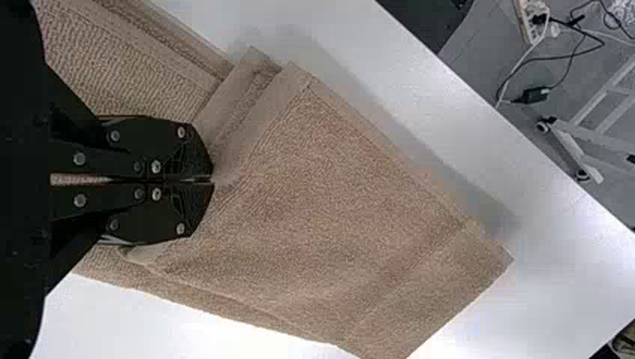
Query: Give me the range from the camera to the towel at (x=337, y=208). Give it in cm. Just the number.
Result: 23.7
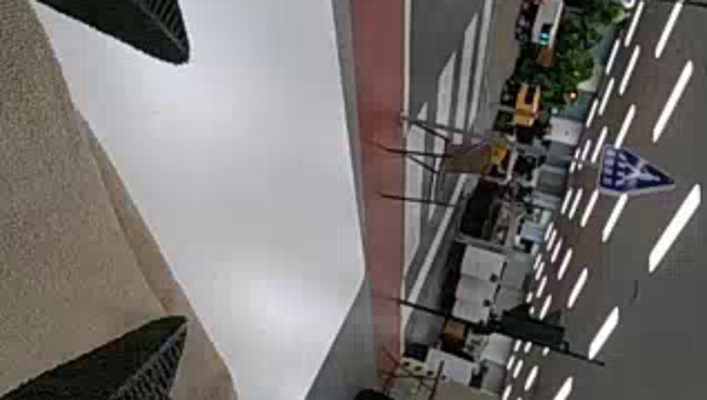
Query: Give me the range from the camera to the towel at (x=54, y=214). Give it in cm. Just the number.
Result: 30.3
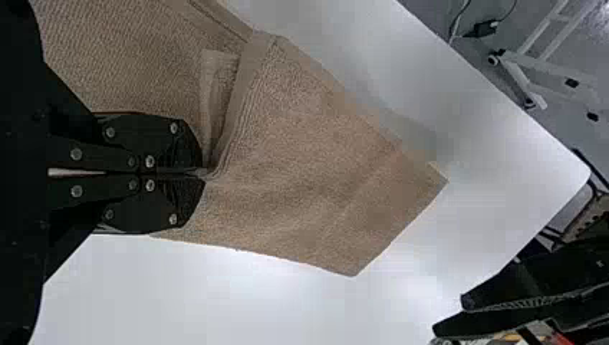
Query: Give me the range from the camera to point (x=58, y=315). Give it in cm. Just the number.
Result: 31.1
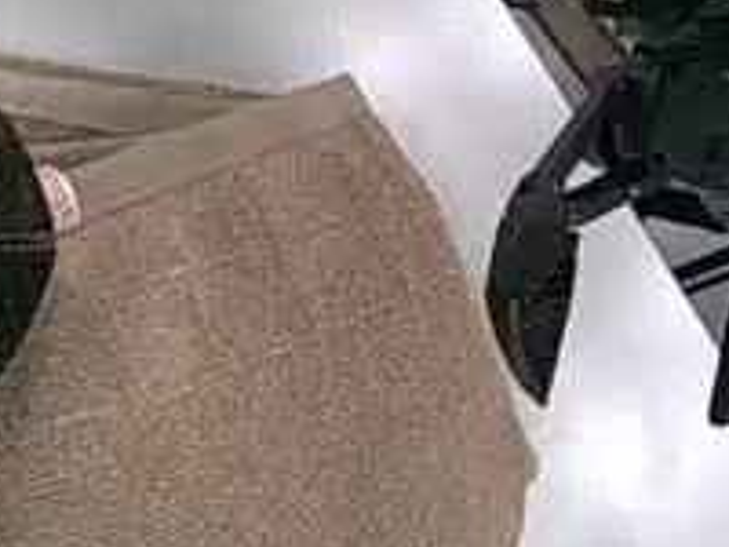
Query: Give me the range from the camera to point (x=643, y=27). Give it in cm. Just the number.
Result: 34.6
